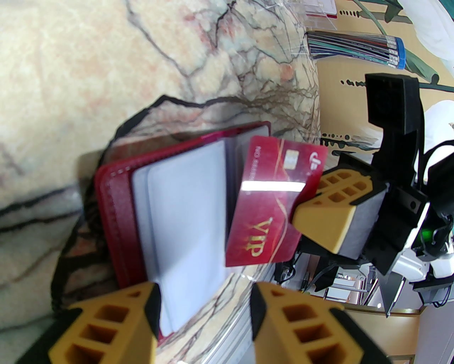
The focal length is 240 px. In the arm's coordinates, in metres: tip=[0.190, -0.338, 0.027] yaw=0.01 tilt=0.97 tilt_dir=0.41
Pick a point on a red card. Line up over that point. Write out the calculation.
Red card: at (269, 206)
Spot straight below the gripper: (171, 275)
Gap right in the picture ≈ 0.060 m
Gap up in the picture ≈ 0.021 m
Picture right, in the arm's axes = (cos(yaw), sin(yaw)) = (cos(0.01), sin(0.01)) = (1.000, 0.010)
Picture up, in the arm's axes = (-sin(yaw), cos(yaw)) = (-0.010, 1.000)
Move = gap right × picture right + gap up × picture up = 0.060 × (1.000, 0.010) + 0.021 × (-0.010, 1.000) = (0.060, 0.022) m
New position = tip + move = (0.190, -0.338) + (0.060, 0.022) = (0.250, -0.316) m
Distance to move = √(0.060² + 0.022²) = 0.064 m
Lined up already (within 0.02 m)? 0.064 ≥ 0.02, so no
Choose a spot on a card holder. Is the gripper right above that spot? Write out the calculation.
Card holder: at (107, 199)
Spot straight below the gripper: (171, 275)
Gap right in the picture ≈ -0.029 m
Gap up in the picture ≈ 0.040 m
Picture right, in the arm's axes = (cos(yaw), sin(yaw)) = (cos(0.01), sin(0.01)) = (1.000, 0.010)
Picture up, in the arm's axes = (-sin(yaw), cos(yaw)) = (-0.010, 1.000)
Move = gap right × picture right + gap up × picture up = -0.029 × (1.000, 0.010) + 0.040 × (-0.010, 1.000) = (-0.029, 0.040) m
New position = tip + move = (0.190, -0.338) + (-0.029, 0.040) = (0.161, -0.298) m
Distance to move = √((-0.029)² + 0.040²) = 0.049 m
Lined up (within 0.02 m)? 0.049 ≥ 0.02, so no
